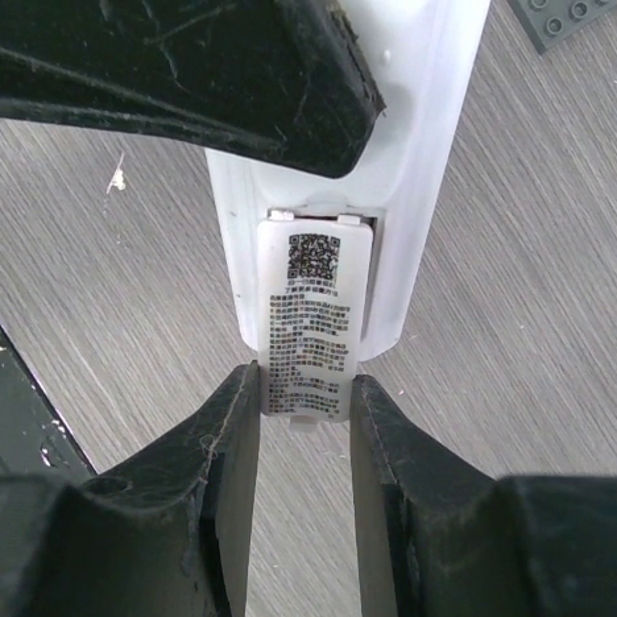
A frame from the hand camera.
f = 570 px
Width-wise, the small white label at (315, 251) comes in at 23 millimeters.
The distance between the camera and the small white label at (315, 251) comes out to 119 millimeters.
